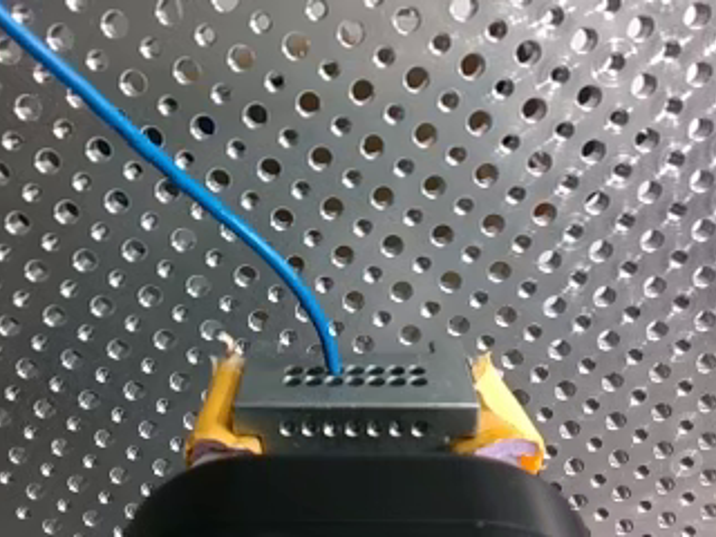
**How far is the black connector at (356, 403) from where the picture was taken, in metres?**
0.111m

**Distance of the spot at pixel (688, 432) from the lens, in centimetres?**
30.2cm

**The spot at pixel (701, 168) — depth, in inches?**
10.3in

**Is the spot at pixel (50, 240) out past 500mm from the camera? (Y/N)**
N

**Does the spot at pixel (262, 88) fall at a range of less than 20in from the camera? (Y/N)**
Y

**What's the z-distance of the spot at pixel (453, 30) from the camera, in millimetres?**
242mm

